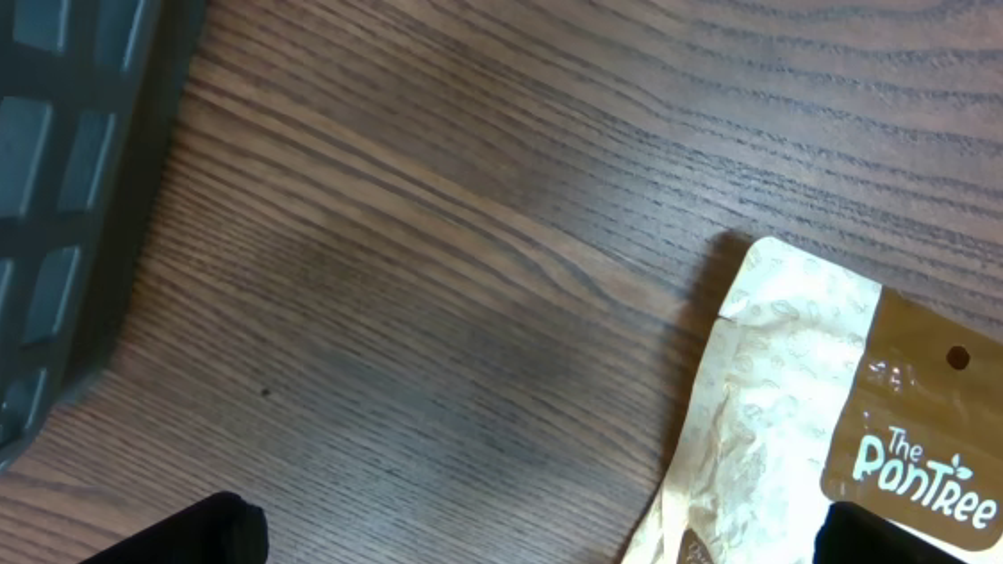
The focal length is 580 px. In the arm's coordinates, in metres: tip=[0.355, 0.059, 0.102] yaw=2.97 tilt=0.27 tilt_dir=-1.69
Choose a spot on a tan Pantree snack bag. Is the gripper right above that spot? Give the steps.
Tan Pantree snack bag: pixel (862, 404)
Going straight down, the gripper lands at: (537, 359)
Offset right in the picture ≈ 0.097 m
Offset up in the picture ≈ -0.004 m
Picture right, in the arm's axes = (cos(yaw), sin(yaw)) = (cos(2.97), sin(2.97)) = (-0.985, 0.171)
Picture up, in the arm's axes = (-sin(yaw), cos(yaw)) = (-0.171, -0.985)
Move = offset right * picture right + offset up * picture up = 0.097 * (-0.985, 0.171) + (-0.004) * (-0.171, -0.985) = (-0.095, 0.021) m
Target = tip + move = (0.355, 0.059) + (-0.095, 0.021) = (0.260, 0.080) m
Distance to move = sqrt((-0.095)^2 + 0.021^2) = 0.097 m
Lined up (within 0.02 m)? 0.097 >= 0.02, so no
